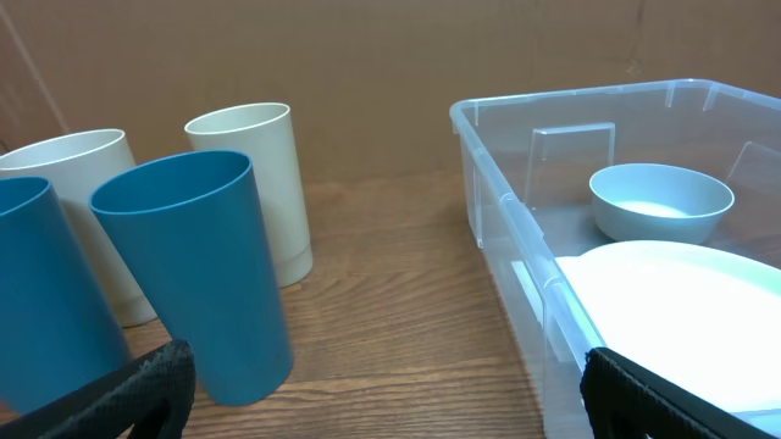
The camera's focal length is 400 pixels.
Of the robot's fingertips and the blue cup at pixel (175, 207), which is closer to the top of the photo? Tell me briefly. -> The blue cup at pixel (175, 207) is nearer the top of the photo than the robot's fingertips.
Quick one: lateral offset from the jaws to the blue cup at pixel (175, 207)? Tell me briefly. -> Around 0.109 m left.
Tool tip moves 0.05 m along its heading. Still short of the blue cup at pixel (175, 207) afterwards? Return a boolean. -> True
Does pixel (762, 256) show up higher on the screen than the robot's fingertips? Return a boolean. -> True.
